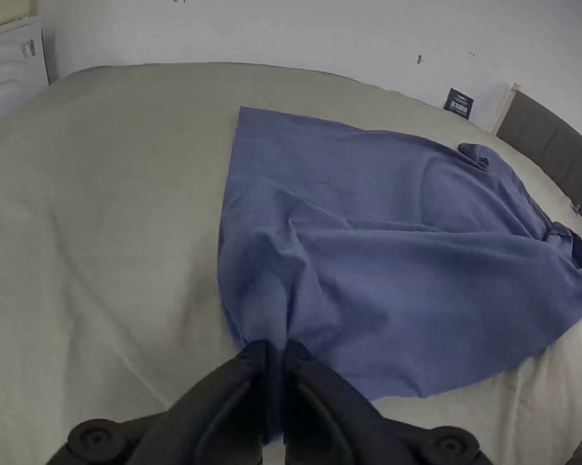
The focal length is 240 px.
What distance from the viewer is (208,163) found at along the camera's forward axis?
8.76 inches

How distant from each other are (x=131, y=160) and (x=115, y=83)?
476 mm

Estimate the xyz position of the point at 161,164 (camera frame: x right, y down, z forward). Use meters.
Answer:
(-0.127, -0.069, 0.212)

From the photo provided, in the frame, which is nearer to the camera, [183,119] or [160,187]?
[160,187]

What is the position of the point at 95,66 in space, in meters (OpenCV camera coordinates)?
(-0.814, -0.731, 0.649)

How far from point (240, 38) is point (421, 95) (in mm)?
813

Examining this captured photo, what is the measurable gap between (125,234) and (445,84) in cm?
131.4

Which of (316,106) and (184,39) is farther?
(184,39)

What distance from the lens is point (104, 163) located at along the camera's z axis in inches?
7.90

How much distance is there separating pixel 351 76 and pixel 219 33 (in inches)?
21.27

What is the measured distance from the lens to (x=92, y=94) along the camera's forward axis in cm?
36.6

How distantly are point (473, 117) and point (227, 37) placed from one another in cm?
123.0

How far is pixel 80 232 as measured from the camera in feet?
0.466

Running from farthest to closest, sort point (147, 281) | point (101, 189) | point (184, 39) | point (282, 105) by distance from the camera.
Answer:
point (184, 39) > point (282, 105) > point (101, 189) > point (147, 281)

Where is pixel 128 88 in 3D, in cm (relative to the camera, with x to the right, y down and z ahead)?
(-34.9, -32.3, 39.4)

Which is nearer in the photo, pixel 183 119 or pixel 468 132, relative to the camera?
pixel 183 119

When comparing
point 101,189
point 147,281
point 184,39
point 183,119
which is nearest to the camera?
point 147,281

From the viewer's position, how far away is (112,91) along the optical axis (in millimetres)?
380

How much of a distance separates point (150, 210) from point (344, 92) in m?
0.590

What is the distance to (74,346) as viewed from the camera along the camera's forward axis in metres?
0.094

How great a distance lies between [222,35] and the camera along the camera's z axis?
2.277 ft

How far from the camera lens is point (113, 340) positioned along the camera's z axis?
4.12 inches

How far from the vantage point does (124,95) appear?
357 mm
